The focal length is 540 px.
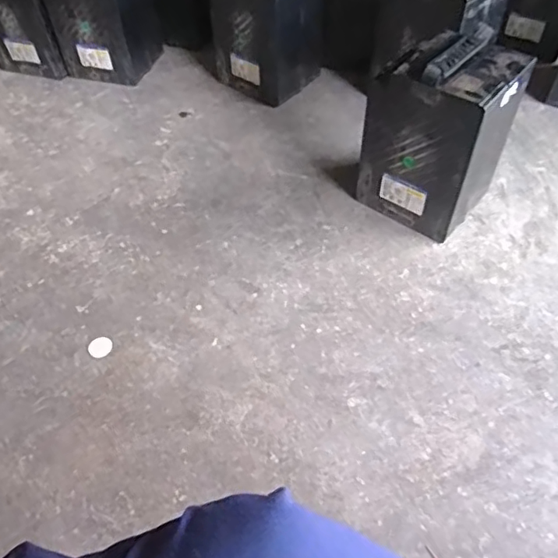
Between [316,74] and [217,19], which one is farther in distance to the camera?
[316,74]

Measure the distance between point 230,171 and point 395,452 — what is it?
594mm

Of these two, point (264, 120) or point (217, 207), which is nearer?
point (217, 207)

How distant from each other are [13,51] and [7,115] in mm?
177

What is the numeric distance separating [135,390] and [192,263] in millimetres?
236

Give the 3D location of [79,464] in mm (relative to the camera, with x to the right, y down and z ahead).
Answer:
(-253, 234, 683)

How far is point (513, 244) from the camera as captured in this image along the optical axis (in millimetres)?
896

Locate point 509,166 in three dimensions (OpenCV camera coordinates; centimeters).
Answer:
(42.2, -20.7, 100.2)

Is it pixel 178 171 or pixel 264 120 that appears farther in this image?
pixel 264 120

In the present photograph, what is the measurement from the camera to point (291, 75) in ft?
3.646

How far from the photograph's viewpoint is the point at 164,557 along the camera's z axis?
0.310 metres

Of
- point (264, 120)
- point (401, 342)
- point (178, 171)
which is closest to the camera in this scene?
point (401, 342)

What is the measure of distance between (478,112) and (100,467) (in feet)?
2.174

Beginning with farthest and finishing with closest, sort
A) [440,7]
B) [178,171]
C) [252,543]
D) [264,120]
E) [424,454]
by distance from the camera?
[264,120]
[178,171]
[440,7]
[424,454]
[252,543]

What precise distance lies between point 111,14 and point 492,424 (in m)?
1.027

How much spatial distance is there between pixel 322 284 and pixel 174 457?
1.122 ft

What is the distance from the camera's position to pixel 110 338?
0.796 m

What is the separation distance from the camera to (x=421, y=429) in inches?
27.85

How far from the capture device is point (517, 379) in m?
0.746

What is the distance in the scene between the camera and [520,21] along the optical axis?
117.7 centimetres

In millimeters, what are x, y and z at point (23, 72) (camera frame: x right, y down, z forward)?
(-594, -480, 1228)

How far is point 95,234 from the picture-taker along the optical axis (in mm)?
931

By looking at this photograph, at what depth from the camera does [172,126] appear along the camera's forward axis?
1.109 metres
